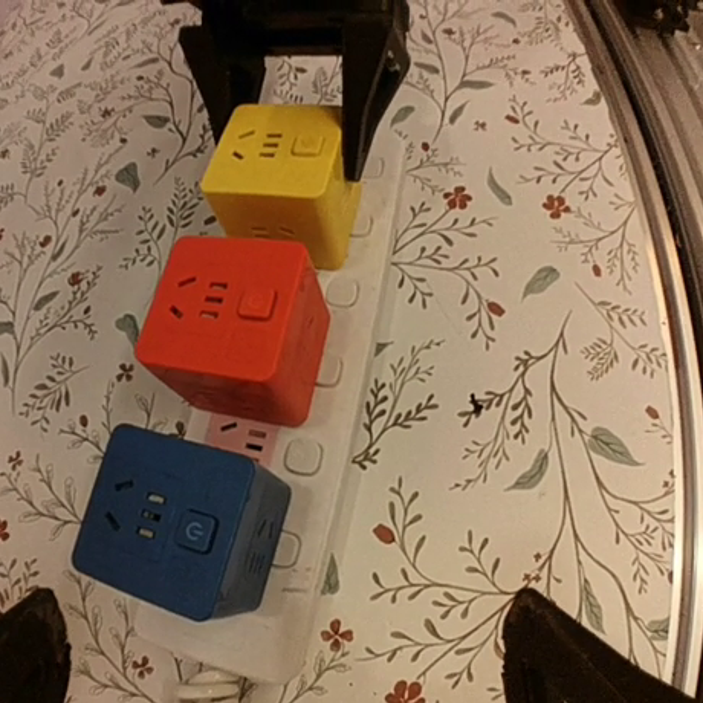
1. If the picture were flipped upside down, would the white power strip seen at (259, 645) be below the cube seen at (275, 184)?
no
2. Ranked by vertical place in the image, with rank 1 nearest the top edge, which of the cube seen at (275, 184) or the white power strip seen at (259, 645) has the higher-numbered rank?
the white power strip
